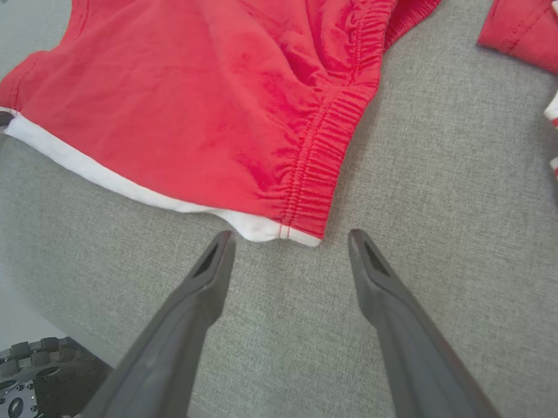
Let me know the depth of point (128, 17). (in inches) Number only. 9.4
Point (400, 200) to point (242, 273), how far? (in inches) Number only. 3.4
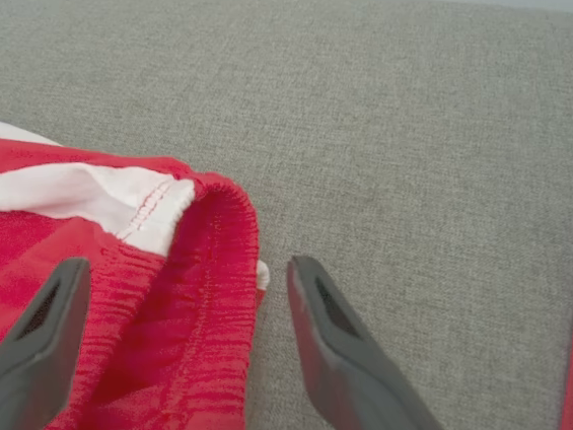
Let me know the depth of point (307, 216). (in inches) Number only. 7.5
Point (453, 52) to point (532, 132), how far? (in inches) Number only. 2.5
